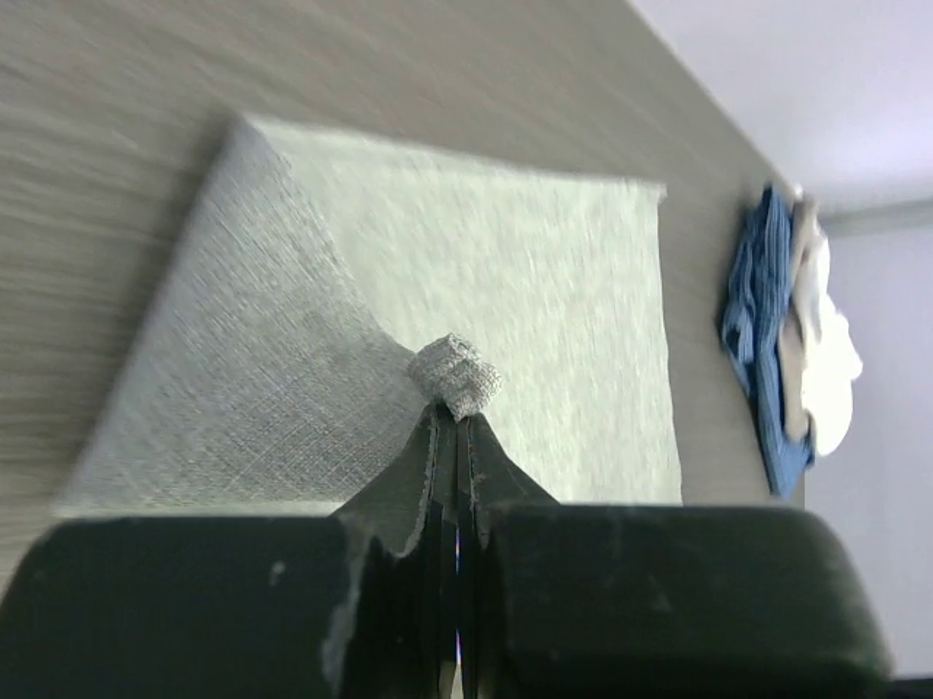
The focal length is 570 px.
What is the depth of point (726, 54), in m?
0.46
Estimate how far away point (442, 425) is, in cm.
12.8
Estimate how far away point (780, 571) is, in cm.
3.2
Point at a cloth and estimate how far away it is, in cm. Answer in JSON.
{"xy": [760, 277], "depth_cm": 52.6}
